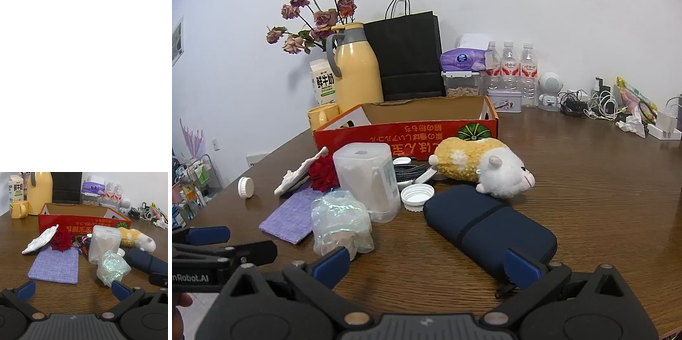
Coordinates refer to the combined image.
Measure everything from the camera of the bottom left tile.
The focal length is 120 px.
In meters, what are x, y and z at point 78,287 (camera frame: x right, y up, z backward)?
(-0.011, -0.058, -0.213)

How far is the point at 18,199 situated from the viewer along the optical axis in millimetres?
553

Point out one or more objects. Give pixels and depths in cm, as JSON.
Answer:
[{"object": "limp lilac pouch", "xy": [55, 266], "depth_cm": 24.8}, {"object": "crinkly plastic bag", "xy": [112, 267], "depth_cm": 19.8}, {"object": "red cardboard box", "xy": [84, 223], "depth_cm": 37.2}]

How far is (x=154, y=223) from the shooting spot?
2.513 feet

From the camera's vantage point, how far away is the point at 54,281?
215 mm

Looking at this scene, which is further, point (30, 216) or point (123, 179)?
point (123, 179)

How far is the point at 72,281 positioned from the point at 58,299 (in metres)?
0.04

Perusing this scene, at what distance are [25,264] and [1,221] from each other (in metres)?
0.39

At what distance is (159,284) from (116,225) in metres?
0.29

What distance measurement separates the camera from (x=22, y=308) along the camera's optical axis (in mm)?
62

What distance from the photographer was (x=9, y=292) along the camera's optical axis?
0.08 meters

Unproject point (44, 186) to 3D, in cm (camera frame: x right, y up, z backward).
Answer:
(-18.7, 34.0, -48.4)

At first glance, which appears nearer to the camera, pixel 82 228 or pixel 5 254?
pixel 5 254

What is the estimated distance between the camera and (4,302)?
7.7 cm

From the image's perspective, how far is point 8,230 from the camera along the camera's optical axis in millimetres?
378

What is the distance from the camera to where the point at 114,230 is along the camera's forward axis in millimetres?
253

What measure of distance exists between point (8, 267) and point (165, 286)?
0.30 metres

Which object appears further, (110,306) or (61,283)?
(61,283)
